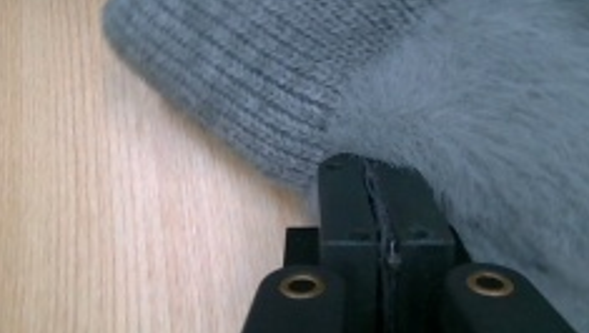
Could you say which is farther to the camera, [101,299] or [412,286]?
[101,299]

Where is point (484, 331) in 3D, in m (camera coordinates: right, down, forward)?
(0.021, 0.019, 0.061)

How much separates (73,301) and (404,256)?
8.1 centimetres

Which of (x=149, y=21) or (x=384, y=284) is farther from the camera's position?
(x=149, y=21)

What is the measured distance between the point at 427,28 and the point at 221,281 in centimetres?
7.3

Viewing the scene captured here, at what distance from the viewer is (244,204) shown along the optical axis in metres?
0.126

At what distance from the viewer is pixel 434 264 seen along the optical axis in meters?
0.076

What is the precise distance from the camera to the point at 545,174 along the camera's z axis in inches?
4.01

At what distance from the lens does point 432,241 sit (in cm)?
7.6

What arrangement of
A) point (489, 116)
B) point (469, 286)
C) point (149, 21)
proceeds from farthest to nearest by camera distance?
1. point (149, 21)
2. point (489, 116)
3. point (469, 286)

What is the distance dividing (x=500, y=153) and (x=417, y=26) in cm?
4.0

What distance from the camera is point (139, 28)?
0.442ft

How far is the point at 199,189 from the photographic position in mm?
130

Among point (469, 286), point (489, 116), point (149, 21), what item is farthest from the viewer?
point (149, 21)

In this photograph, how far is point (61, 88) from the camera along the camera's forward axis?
0.146 metres

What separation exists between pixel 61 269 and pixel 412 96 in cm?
8.7

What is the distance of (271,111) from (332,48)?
0.072 feet

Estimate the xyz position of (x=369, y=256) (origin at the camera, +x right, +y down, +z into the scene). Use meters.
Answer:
(0.011, 0.013, 0.076)

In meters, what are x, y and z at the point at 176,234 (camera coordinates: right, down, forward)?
(-0.027, 0.015, 0.126)

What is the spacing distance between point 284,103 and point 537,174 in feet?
0.168

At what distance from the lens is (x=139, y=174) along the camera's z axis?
133mm

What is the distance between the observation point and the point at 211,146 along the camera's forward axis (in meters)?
0.135
